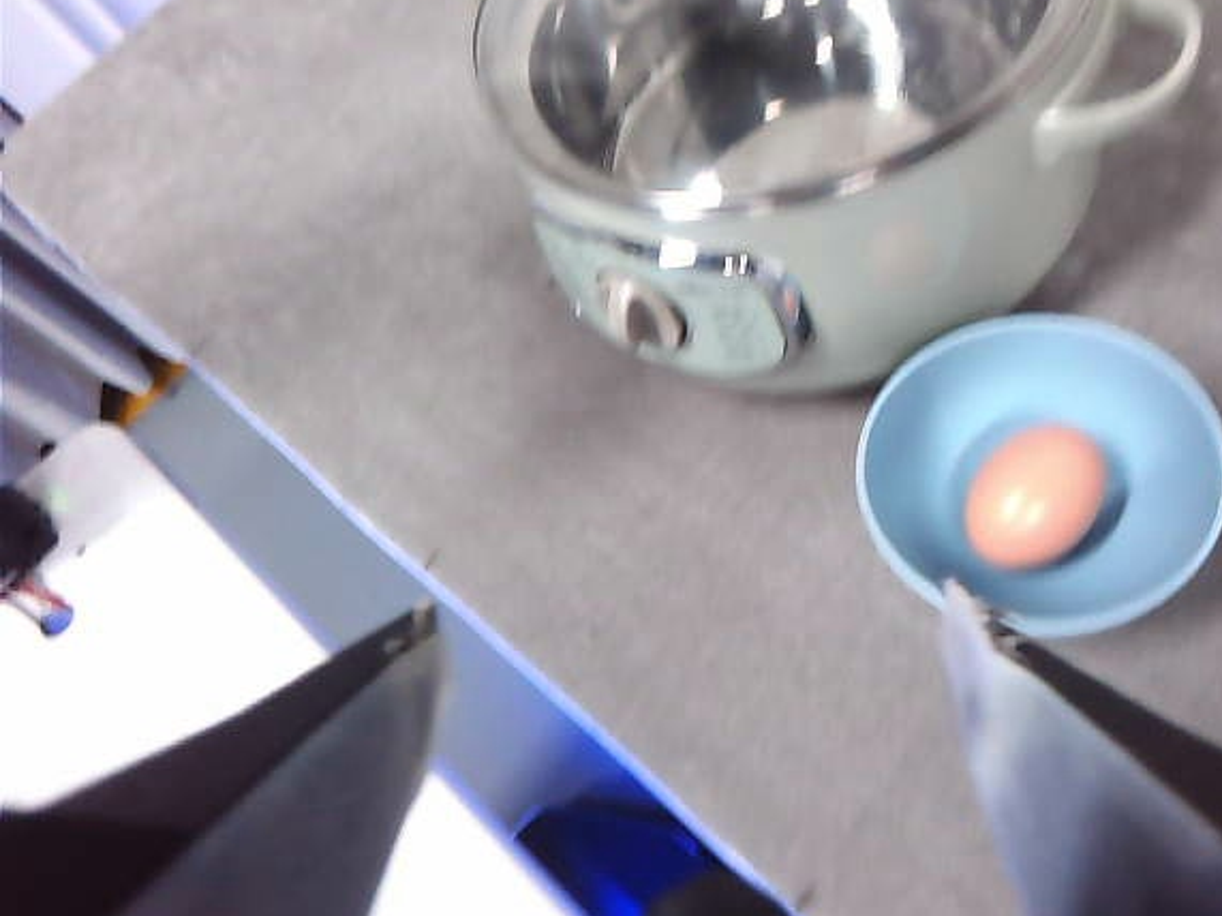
the on-screen vertical direction for getting the lid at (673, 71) to the egg is down
Which way the steel pot at (805, 150) moves to reach the egg, left or right in the image: right.
the on-screen vertical direction for getting the steel pot at (805, 150) to the egg is down
The horizontal direction the egg must move in the image to reach the lid is left.
